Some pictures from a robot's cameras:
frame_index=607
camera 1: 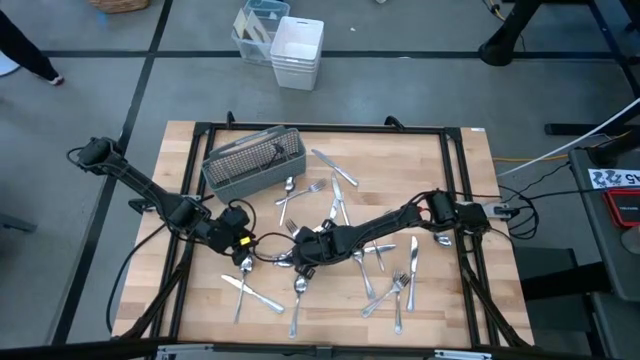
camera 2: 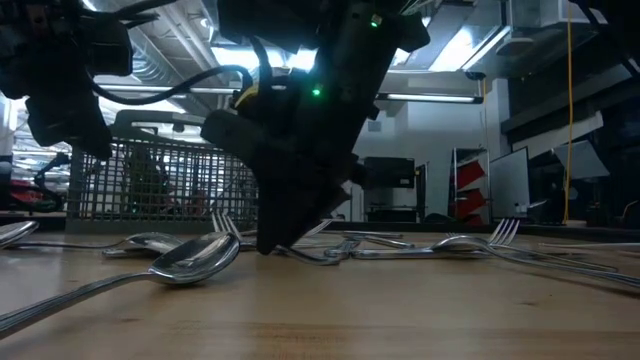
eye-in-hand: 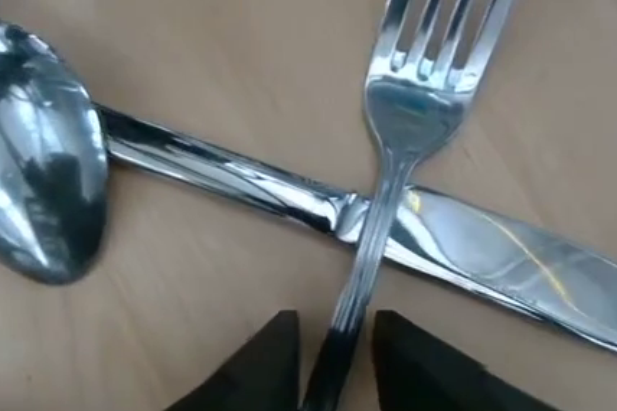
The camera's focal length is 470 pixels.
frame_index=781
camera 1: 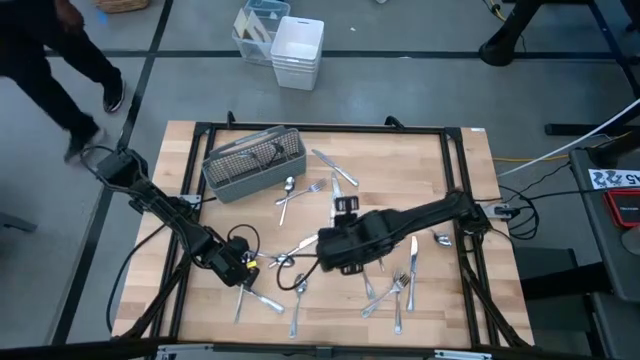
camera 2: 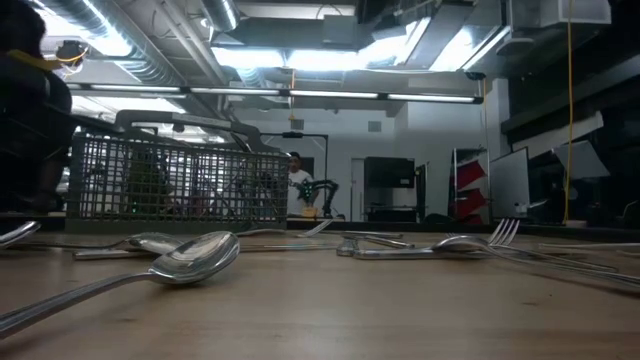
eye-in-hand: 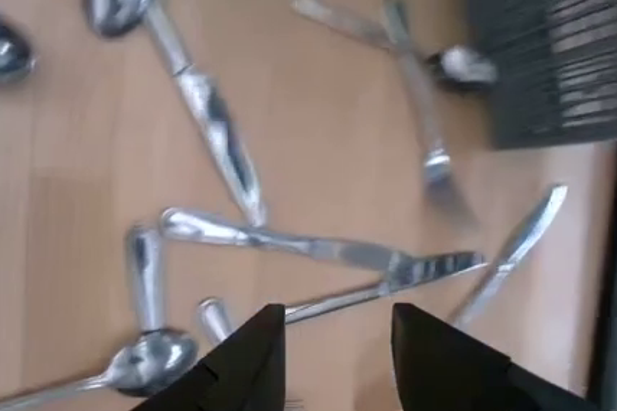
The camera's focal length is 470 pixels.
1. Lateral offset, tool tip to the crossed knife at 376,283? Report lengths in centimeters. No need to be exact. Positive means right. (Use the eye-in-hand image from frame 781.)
+5
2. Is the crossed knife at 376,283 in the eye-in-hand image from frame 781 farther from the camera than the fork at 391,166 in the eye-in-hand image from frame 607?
Yes
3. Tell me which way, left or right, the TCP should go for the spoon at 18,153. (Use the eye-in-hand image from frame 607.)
left
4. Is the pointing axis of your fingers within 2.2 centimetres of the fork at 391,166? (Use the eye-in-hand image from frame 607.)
No
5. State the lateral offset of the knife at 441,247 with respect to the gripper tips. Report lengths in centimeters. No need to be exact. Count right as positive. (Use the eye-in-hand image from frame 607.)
+2
